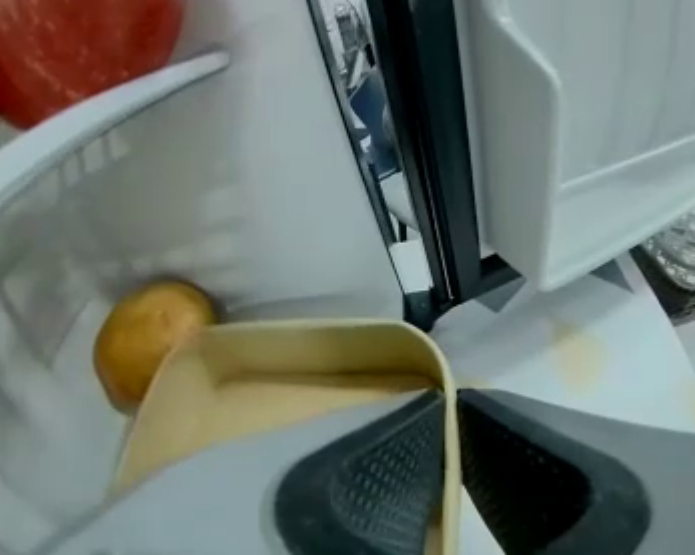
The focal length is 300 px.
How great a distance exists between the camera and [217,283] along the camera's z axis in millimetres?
228

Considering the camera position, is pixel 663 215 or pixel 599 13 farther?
pixel 663 215

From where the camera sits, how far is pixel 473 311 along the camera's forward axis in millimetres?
251

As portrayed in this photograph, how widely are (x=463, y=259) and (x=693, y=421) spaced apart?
21.5 centimetres

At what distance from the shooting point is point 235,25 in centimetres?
10.5

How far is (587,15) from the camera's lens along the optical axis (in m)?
0.093

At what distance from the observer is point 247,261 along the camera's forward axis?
0.674 ft

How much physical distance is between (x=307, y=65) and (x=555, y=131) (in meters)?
0.107

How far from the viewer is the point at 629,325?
0.175 m

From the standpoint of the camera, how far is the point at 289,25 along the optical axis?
0.105 metres

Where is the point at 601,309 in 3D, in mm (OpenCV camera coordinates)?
(209, 33, 195)

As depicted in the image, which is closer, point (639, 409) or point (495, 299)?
point (639, 409)

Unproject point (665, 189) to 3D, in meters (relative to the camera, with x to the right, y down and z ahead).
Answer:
(0.254, -0.070, 0.149)

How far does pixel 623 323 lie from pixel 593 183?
0.122 metres

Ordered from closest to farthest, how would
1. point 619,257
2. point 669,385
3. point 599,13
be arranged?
point 599,13
point 669,385
point 619,257

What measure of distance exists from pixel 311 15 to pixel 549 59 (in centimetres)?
12.4

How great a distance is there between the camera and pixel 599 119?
137 millimetres

